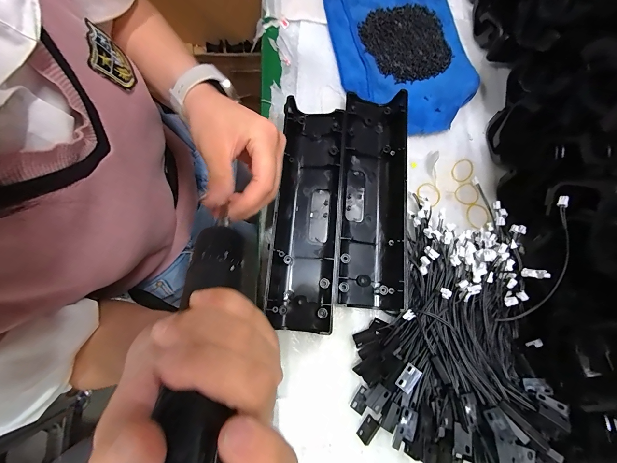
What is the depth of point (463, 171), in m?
0.370
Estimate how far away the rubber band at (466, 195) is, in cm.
36.3
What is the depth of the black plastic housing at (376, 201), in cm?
32.7
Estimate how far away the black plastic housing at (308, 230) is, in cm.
32.4
